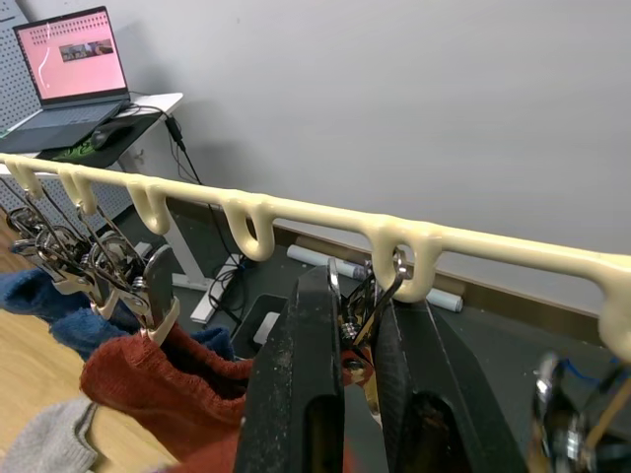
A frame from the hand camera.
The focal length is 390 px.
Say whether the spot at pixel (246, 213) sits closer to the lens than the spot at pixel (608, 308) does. no
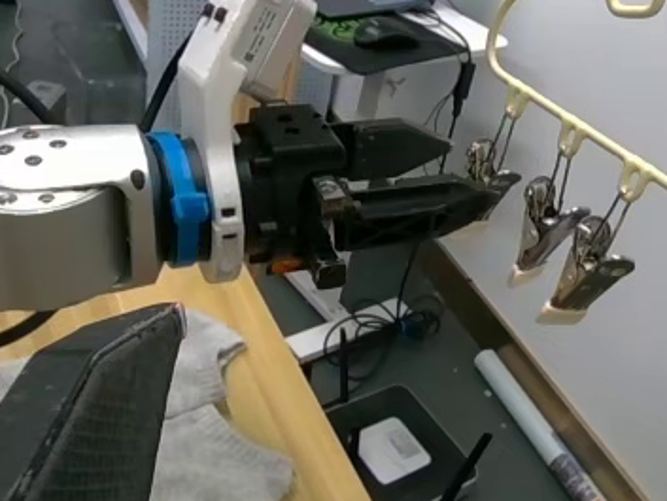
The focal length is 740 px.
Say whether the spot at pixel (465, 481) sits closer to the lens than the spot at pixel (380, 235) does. no
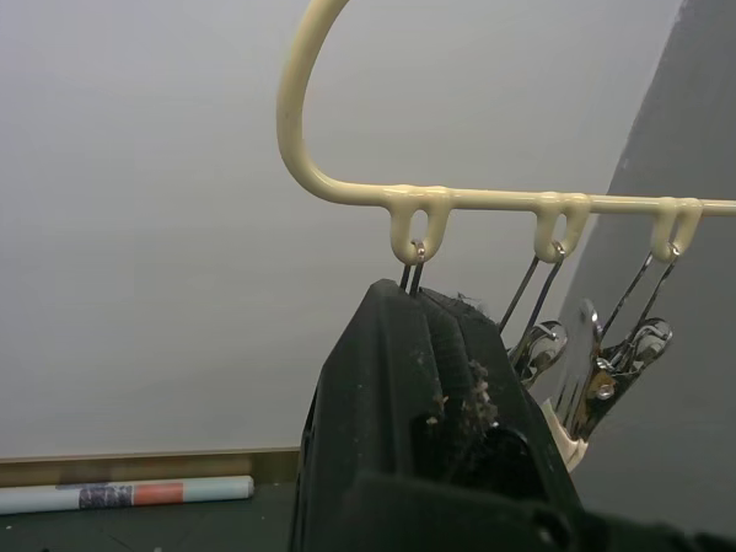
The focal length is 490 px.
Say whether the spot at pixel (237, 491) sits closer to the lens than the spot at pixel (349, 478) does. no
